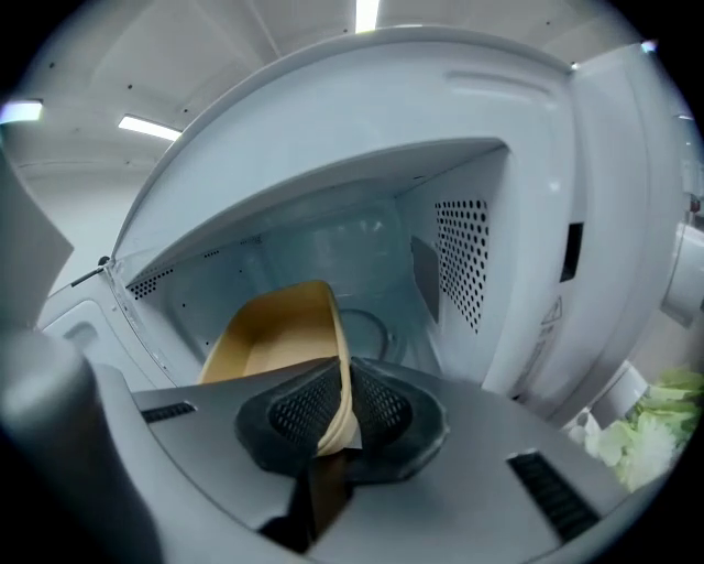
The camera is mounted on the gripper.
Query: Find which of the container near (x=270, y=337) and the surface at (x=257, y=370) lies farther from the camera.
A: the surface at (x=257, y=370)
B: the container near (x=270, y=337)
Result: B
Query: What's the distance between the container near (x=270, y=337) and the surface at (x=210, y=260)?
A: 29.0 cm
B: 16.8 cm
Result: B
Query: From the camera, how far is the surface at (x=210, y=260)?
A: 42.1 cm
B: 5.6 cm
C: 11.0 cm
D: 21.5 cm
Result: D
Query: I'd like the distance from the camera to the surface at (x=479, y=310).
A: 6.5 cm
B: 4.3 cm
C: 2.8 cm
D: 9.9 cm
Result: A
